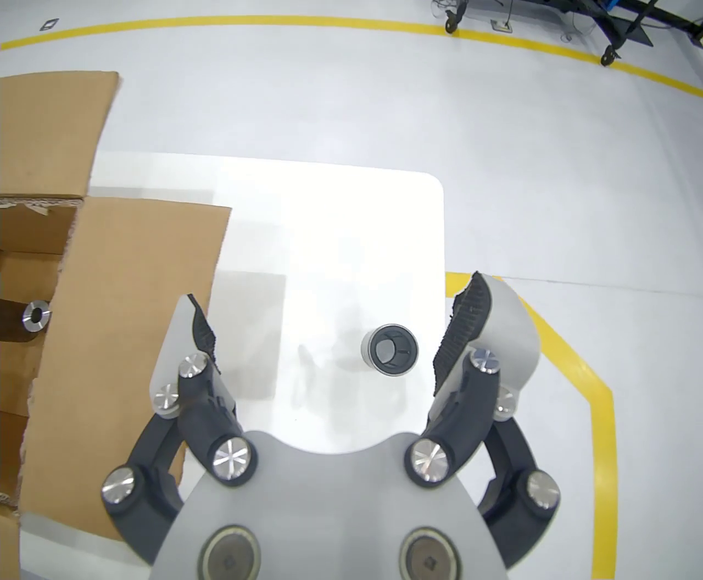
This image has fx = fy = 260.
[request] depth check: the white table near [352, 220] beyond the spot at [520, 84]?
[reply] Nope
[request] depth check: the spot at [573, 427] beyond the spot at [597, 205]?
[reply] Nope
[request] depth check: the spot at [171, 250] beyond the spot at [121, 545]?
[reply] Nope
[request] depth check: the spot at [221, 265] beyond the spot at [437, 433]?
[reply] Yep
